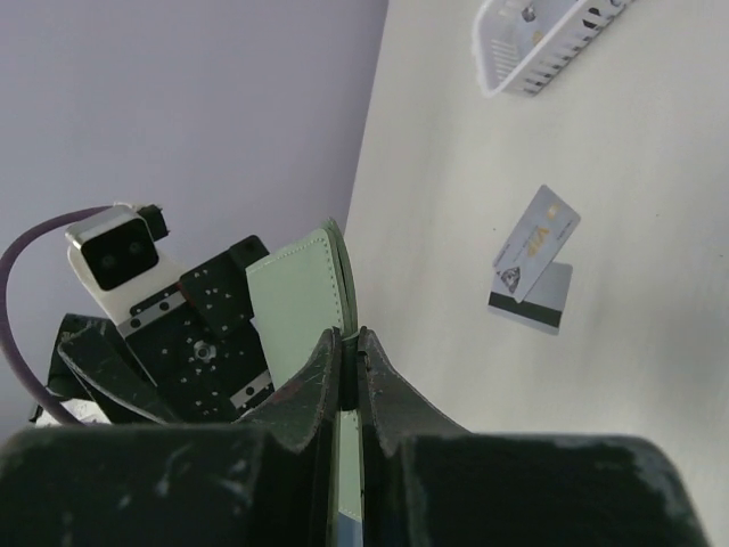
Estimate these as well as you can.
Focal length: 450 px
Q1. Please estimate how far the surface at column 54, row 274 lies from the surface at column 362, row 299. No need to be exact.
A1. The surface at column 54, row 274 and the surface at column 362, row 299 sit about 50 centimeters from each other.

Q2. Find the real distance, not the image one, between the surface at column 17, row 130 and the surface at column 474, row 447. No need to be exact.
A2. A straight line from the surface at column 17, row 130 to the surface at column 474, row 447 would be 85 centimeters long.

Q3. Which is the far one, the surface at column 635, row 399 or the surface at column 474, row 447?
A3. Out of the surface at column 635, row 399 and the surface at column 474, row 447, the one further from the camera is the surface at column 635, row 399.

Q4. Please report the distance between the lens and the surface at column 54, row 274. No need to be exact.
A4. The image puts the surface at column 54, row 274 at a depth of 71 centimeters.

Q5. Checking: how far is the surface at column 555, row 375 from my camera right now? No need to be exact.
A5. The surface at column 555, row 375 has a depth from the camera of 33 centimeters.

